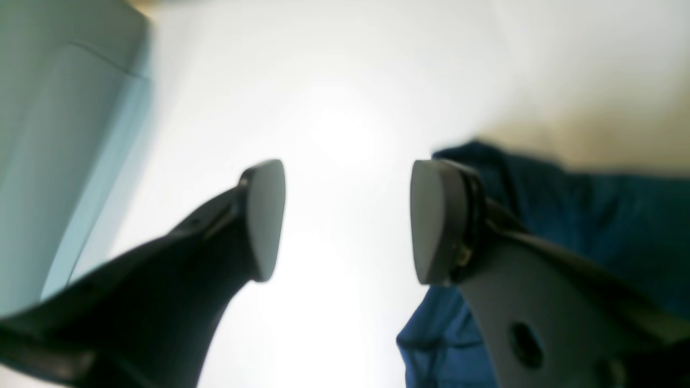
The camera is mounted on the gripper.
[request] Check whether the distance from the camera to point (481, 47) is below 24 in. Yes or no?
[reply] yes
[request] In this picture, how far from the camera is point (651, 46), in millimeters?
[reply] 195
